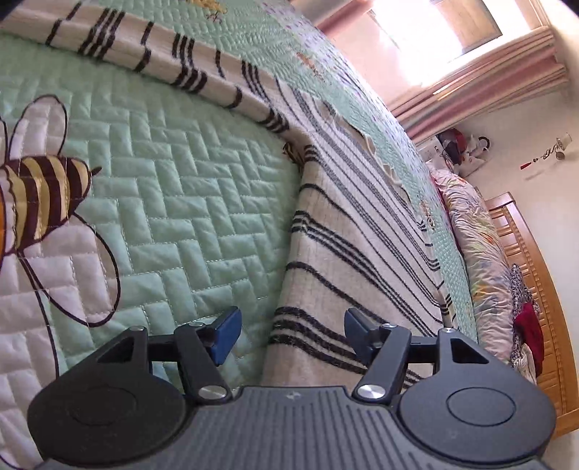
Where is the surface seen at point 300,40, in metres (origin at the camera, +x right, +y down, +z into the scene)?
(0.024, -0.671, 0.678)

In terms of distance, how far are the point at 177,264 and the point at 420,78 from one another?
8.619 ft

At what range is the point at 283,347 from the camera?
0.151 m

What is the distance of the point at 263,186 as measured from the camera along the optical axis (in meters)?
0.223

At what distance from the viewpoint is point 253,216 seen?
0.200 m

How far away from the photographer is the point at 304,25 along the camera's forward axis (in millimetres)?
881

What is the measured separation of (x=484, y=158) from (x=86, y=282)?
2899 mm

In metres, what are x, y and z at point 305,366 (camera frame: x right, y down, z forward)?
(0.008, 0.073, 0.157)

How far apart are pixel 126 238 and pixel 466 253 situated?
4.460 feet

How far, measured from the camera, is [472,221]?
123.1 cm

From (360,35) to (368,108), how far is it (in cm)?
156.5

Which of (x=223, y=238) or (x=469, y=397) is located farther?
(x=223, y=238)

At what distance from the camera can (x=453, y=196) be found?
54.01 inches

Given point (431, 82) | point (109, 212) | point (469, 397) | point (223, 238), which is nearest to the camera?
point (469, 397)

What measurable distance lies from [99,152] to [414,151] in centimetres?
164.7

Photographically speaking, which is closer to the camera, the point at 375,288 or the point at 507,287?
the point at 375,288

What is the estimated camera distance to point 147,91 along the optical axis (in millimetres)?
164

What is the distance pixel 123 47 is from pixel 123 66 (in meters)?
0.018

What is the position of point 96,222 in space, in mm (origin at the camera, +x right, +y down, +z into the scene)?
(-100, -14, 111)

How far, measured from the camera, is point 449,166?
2.010 meters

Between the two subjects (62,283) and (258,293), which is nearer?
(62,283)

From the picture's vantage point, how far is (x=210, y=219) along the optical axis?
169 mm

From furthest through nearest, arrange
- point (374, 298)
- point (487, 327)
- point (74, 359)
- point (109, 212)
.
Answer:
point (487, 327) → point (374, 298) → point (109, 212) → point (74, 359)
